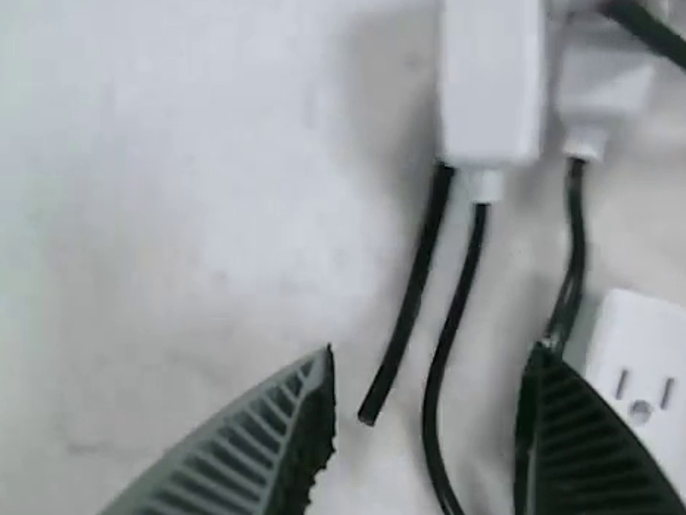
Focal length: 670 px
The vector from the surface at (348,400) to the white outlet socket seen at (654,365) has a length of 3 inches.
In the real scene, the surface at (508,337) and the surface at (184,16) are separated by 5 inches, point to point.
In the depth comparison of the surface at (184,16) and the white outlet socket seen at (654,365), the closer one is the white outlet socket seen at (654,365).
